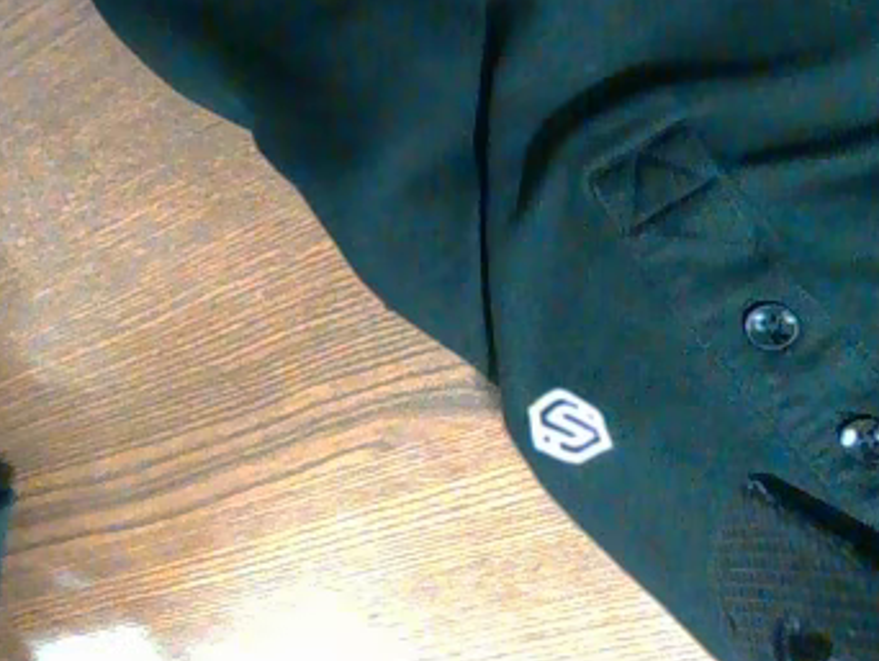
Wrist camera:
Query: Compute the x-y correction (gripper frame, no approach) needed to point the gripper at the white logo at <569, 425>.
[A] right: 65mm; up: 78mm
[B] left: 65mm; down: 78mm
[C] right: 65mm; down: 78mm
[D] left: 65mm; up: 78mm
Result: [C]
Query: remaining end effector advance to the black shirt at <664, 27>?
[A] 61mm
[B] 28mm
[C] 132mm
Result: [C]
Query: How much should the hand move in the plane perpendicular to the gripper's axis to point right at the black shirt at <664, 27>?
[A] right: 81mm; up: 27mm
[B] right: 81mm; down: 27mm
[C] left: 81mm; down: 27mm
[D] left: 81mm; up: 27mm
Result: [A]
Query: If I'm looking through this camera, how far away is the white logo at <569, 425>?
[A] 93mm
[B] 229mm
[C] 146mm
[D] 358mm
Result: [B]
